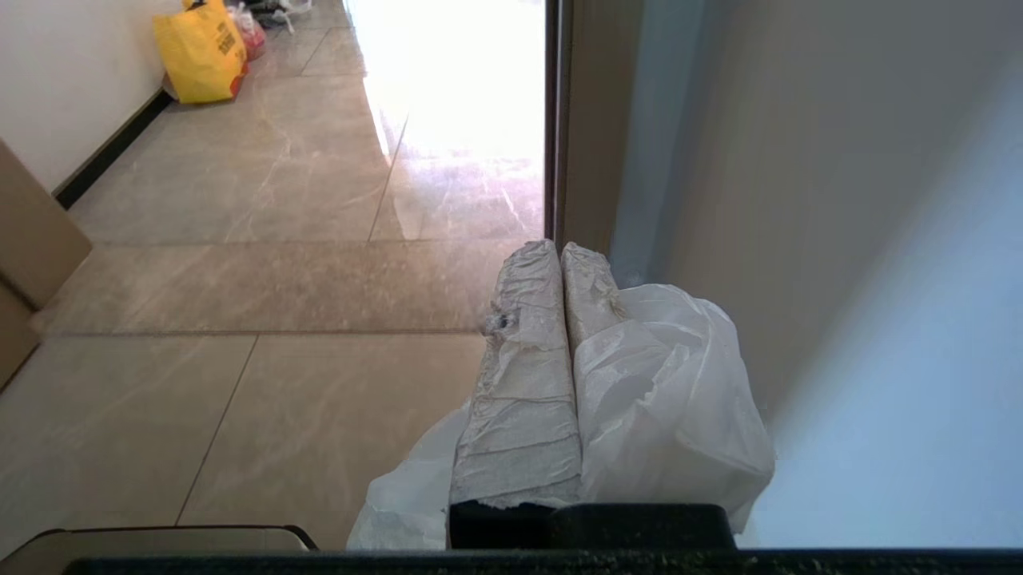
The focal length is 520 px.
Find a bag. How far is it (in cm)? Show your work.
Position in the image: (201, 45)
Edges: (165, 66), (242, 42)
Size in pixels = √((242 − 165)² + (66 − 42)²) = 81 px
Real size ≈ 24.5 cm
Depth = focal length × real size ÷ size in pixels = 520 × 24.5 ÷ 81 = 157.3 cm
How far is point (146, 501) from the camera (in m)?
0.76
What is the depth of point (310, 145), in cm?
142.3
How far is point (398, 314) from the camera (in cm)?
99.2
